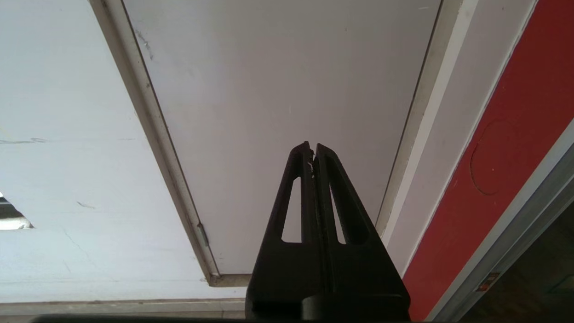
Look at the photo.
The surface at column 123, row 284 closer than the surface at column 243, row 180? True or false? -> false
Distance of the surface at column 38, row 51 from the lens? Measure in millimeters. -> roughly 483 millimetres
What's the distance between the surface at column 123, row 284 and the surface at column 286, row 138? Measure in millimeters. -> roughly 834 millimetres
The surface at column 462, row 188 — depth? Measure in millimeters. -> roughly 632 millimetres
